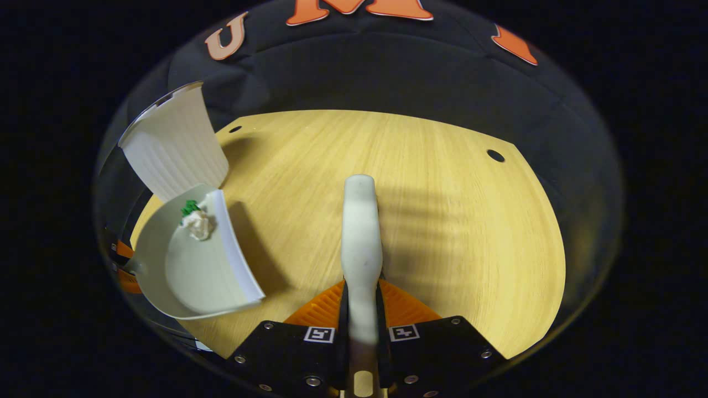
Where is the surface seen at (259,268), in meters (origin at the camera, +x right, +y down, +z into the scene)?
(-0.111, 0.085, 0.170)

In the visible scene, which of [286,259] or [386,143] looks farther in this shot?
[386,143]

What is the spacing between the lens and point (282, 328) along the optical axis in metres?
0.07

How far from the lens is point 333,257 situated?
0.581ft

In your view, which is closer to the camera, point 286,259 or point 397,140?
point 286,259

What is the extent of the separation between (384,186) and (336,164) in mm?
89

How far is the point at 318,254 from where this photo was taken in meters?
0.18

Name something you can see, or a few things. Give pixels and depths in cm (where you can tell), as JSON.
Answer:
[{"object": "desk", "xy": [442, 221], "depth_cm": 19.9}, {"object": "small broom", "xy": [360, 232]}]

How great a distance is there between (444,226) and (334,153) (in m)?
0.22

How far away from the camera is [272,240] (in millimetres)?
192

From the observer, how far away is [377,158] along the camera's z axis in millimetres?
279

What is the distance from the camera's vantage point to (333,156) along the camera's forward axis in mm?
287

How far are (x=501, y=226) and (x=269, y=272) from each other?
31.1 cm

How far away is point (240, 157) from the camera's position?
312 millimetres

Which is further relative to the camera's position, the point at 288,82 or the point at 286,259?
the point at 288,82

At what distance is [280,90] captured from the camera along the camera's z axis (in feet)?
1.24

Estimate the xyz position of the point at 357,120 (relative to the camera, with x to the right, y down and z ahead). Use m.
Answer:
(0.006, -0.222, 0.373)
